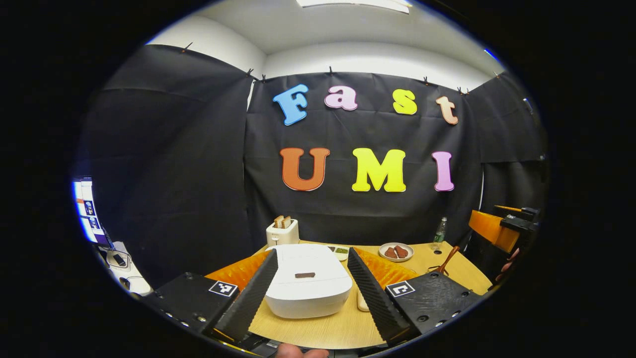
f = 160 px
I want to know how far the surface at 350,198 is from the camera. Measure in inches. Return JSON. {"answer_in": 35.6}
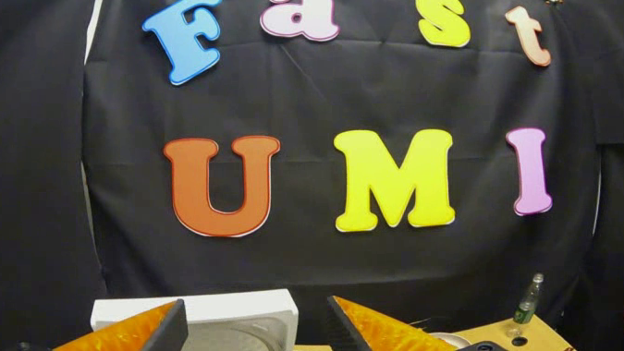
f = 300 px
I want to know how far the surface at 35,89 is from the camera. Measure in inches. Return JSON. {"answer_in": 18.2}
